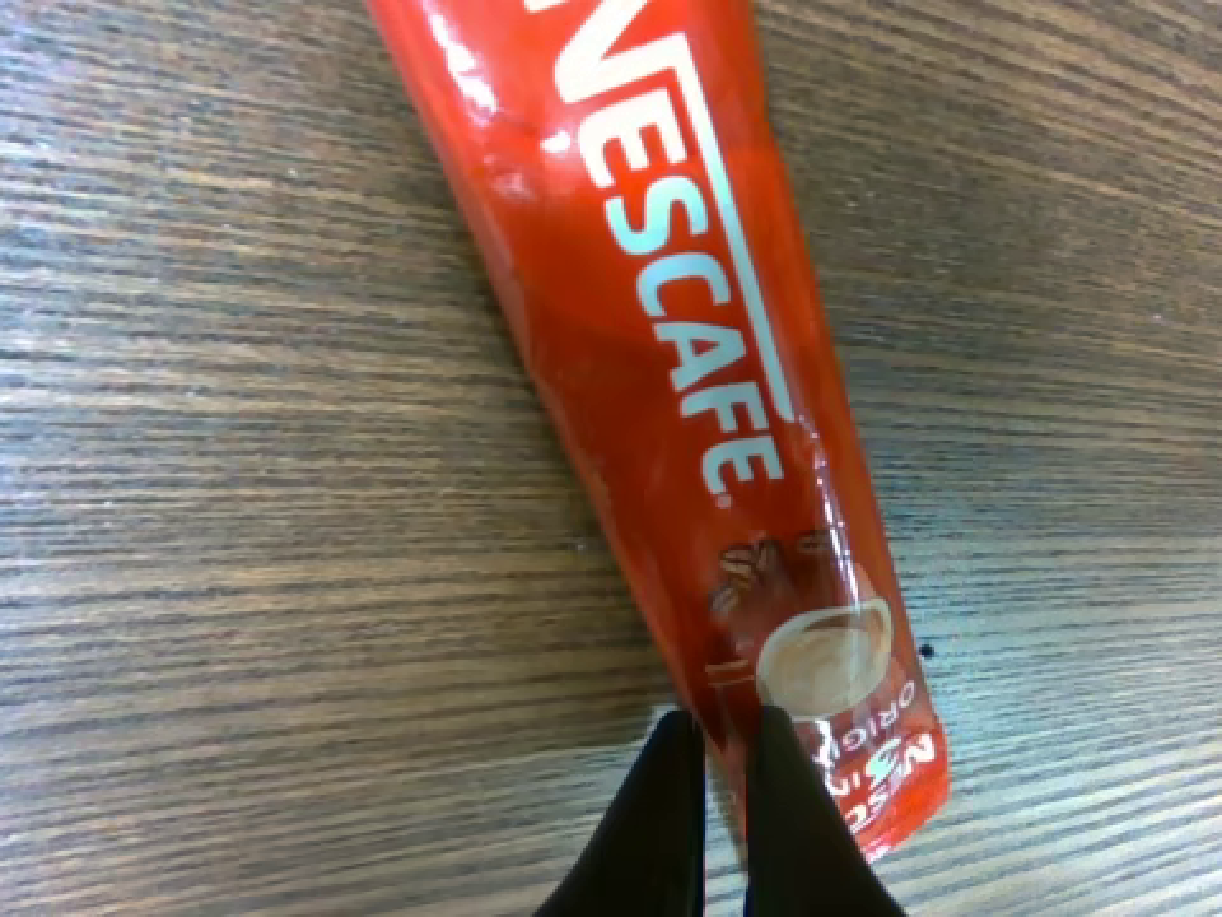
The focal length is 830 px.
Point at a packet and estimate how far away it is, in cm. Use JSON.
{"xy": [589, 98], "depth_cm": 6.2}
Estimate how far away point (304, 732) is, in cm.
8.2
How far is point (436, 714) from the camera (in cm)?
8.8
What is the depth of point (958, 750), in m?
0.130
